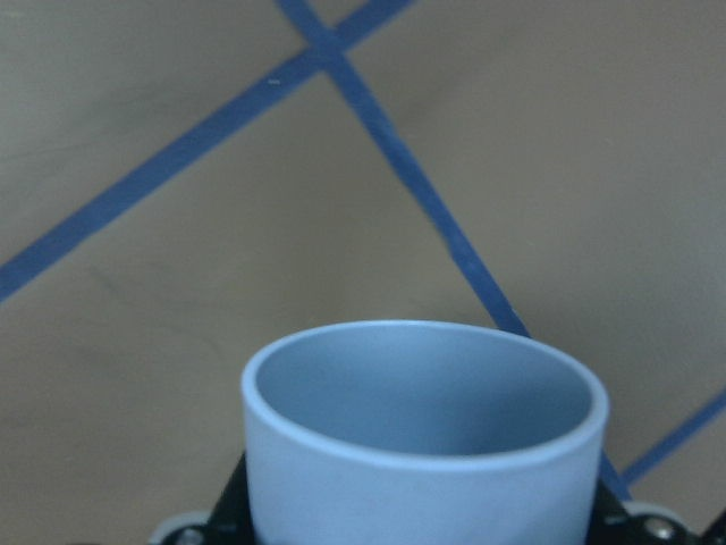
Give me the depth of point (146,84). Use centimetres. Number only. 19.1
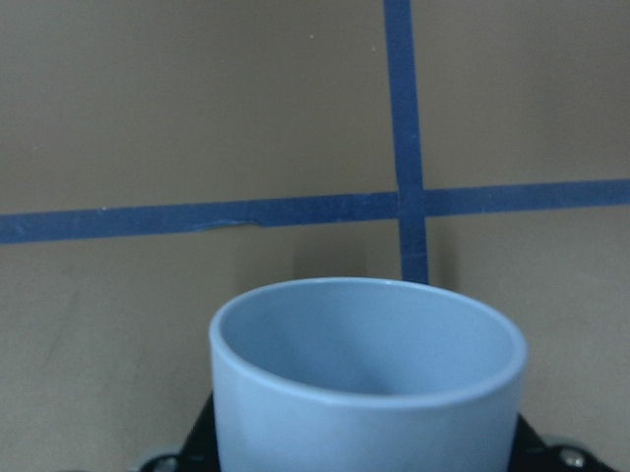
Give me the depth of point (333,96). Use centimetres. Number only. 16.9
